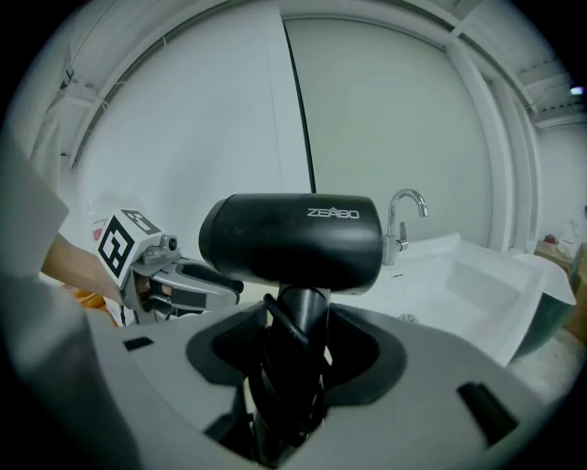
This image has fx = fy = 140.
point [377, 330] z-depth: 2.2 inches.
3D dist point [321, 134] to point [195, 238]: 29.1 inches.
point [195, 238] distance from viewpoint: 21.6 inches.
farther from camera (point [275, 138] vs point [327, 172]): Point [327, 172].
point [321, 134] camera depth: 21.6 inches.
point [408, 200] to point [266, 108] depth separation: 4.8 inches.
